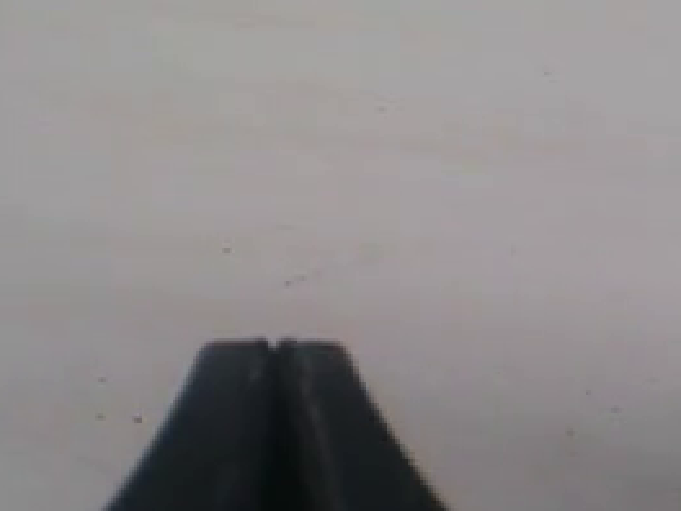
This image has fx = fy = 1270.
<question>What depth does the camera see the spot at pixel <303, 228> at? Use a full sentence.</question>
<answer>The spot at pixel <303, 228> appears at a camera distance of 39.8 cm.</answer>
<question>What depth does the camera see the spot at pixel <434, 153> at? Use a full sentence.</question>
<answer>The spot at pixel <434, 153> appears at a camera distance of 43.2 cm.</answer>
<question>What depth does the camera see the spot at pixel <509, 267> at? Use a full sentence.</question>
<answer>The spot at pixel <509, 267> appears at a camera distance of 39.4 cm.</answer>
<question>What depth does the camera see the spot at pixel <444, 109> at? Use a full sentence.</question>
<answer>The spot at pixel <444, 109> appears at a camera distance of 45.1 cm.</answer>
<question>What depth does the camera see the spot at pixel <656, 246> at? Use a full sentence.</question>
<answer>The spot at pixel <656, 246> appears at a camera distance of 40.8 cm.</answer>
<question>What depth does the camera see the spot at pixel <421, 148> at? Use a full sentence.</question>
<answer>The spot at pixel <421, 148> appears at a camera distance of 43.4 cm.</answer>
